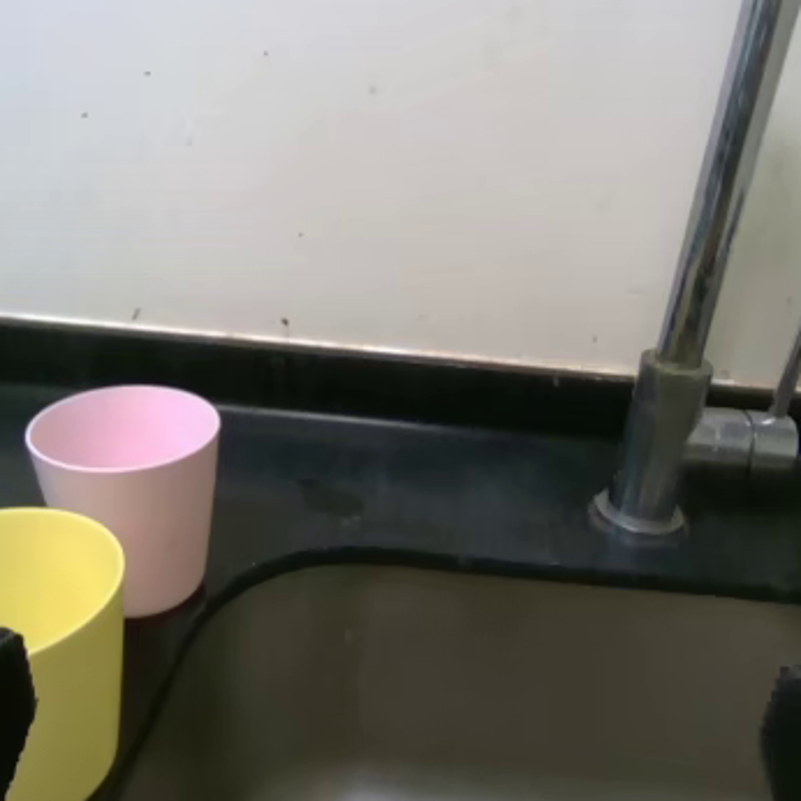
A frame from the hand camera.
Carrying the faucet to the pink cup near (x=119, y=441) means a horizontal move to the left in the frame.
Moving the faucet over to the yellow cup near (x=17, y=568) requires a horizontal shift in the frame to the left.
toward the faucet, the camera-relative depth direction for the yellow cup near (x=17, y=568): farther
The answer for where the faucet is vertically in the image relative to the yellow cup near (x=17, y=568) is up.
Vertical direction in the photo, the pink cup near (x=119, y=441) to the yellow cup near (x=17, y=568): down.
